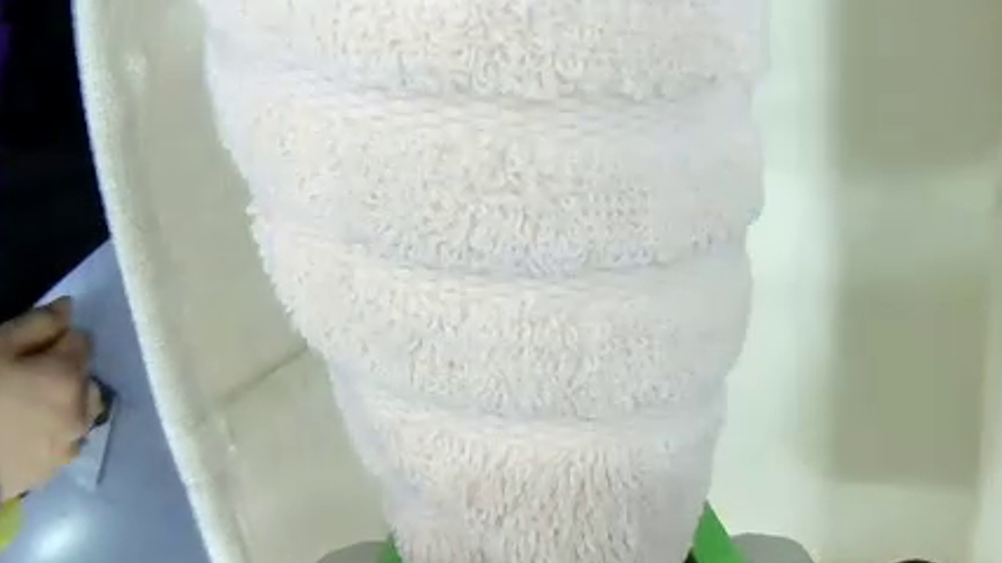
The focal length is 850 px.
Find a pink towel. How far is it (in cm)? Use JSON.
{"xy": [493, 221], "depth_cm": 8.7}
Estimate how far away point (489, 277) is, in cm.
8.9
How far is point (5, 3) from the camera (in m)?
0.37
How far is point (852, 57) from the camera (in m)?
0.23
